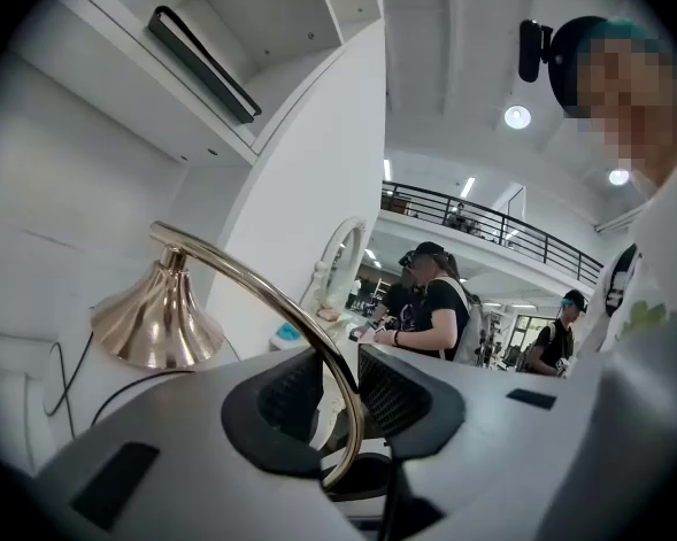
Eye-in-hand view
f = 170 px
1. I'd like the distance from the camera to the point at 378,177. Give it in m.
approximately 1.52 meters
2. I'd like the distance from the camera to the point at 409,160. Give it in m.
approximately 4.80 meters
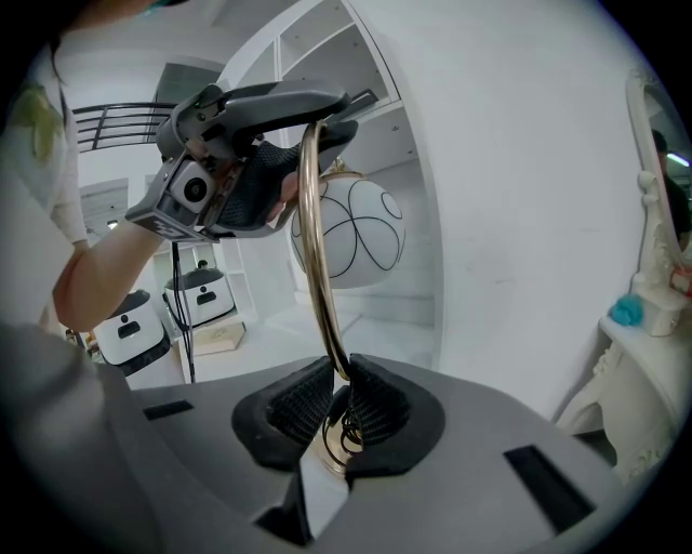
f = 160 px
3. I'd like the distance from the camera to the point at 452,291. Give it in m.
approximately 0.28 meters
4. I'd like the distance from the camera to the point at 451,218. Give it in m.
approximately 0.25 meters
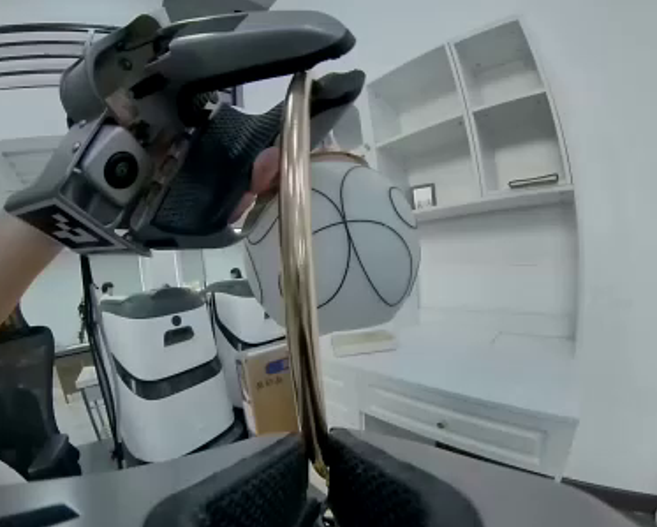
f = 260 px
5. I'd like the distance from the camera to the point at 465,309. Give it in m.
approximately 1.09 meters
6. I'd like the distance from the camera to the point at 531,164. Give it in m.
approximately 0.88 meters
